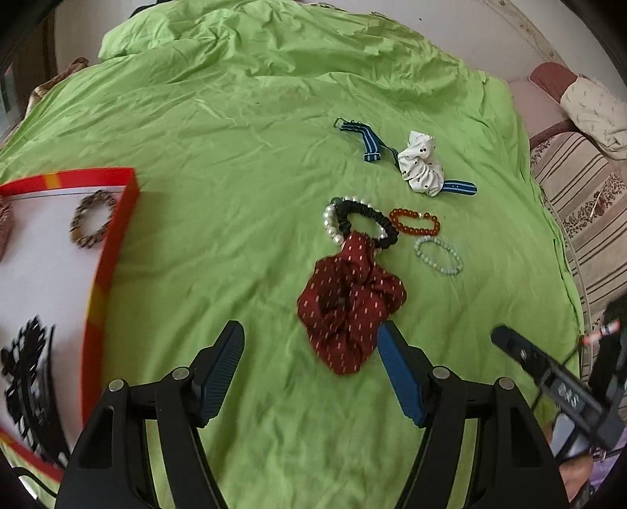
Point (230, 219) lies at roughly 190 mm from the camera.
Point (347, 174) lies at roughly 255 mm from the camera.
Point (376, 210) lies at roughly 233 mm from the camera.
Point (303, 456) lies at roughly 118 mm from the camera.
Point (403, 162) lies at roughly 265 mm from the camera.
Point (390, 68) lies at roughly 339 mm from the camera.
